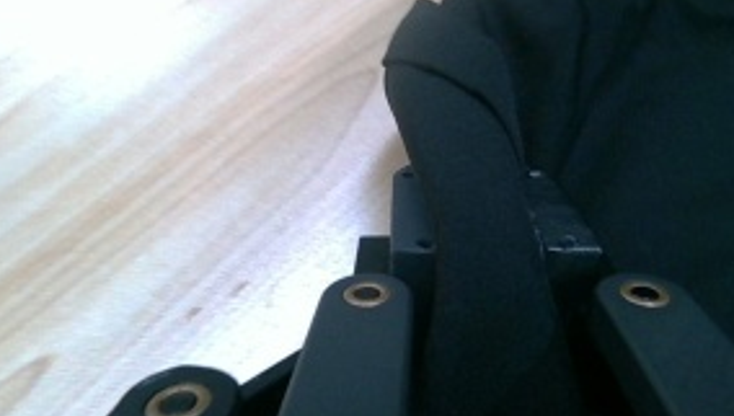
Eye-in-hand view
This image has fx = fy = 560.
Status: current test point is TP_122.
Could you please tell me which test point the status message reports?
The status message reports test point TP_122.
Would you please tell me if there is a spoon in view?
No
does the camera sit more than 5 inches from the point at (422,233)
No.
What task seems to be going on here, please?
Handling or folding black fabric
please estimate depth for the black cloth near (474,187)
3.5 inches.
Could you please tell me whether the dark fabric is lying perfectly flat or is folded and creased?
Folded and creased
